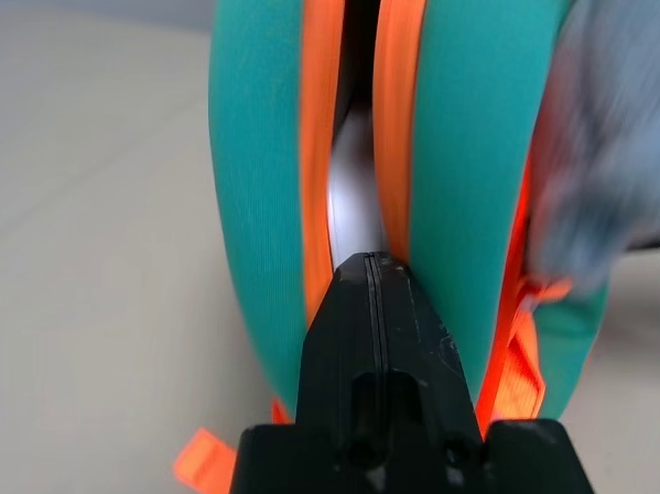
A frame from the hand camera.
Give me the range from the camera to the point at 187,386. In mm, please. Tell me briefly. The range from the camera to the point at 187,386 is 255mm.
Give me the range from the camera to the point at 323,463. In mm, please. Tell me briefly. The range from the camera to the point at 323,463 is 62mm.
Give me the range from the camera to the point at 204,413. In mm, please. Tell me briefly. The range from the camera to the point at 204,413 is 243mm.
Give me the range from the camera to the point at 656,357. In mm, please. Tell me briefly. The range from the camera to the point at 656,357 is 280mm.
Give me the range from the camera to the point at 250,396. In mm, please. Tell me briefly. The range from the camera to the point at 250,396 is 253mm.
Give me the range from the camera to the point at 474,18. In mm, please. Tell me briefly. The range from the camera to the point at 474,18 is 84mm.
